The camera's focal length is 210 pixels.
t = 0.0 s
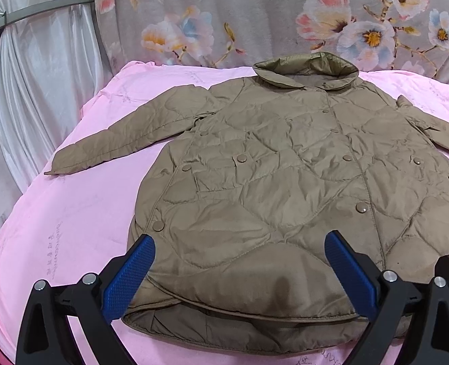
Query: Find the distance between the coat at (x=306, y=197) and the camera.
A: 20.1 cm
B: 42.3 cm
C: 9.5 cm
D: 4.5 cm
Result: A: 20.1 cm
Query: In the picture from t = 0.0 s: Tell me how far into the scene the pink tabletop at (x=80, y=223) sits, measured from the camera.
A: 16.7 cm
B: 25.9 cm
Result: B: 25.9 cm
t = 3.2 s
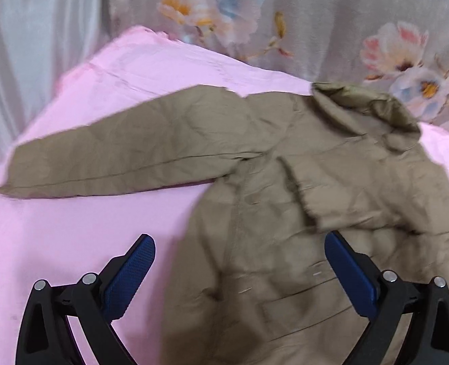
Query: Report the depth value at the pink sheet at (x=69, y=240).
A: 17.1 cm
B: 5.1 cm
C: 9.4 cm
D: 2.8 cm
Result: A: 17.1 cm
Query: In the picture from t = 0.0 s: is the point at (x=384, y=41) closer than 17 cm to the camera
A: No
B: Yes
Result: A: No
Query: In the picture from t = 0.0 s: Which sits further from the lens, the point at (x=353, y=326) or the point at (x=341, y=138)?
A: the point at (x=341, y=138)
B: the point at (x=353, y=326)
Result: A: the point at (x=341, y=138)
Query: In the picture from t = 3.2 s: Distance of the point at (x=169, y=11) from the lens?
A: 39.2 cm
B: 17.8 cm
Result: A: 39.2 cm
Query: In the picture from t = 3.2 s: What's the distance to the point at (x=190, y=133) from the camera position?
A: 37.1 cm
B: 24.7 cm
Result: B: 24.7 cm
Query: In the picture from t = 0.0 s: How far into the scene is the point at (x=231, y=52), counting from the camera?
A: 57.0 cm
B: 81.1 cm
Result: A: 57.0 cm
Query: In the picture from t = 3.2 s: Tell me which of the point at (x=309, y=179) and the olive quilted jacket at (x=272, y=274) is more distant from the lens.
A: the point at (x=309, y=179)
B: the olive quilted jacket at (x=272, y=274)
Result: A: the point at (x=309, y=179)
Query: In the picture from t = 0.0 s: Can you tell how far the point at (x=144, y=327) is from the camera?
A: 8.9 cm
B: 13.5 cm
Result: B: 13.5 cm
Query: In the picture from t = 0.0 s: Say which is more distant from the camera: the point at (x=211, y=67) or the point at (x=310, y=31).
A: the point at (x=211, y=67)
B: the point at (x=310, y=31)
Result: A: the point at (x=211, y=67)
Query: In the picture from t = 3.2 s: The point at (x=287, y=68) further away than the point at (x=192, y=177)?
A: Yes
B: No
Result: A: Yes
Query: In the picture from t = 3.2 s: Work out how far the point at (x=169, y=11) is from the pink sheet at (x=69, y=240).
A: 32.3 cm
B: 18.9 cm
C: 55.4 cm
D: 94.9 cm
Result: C: 55.4 cm
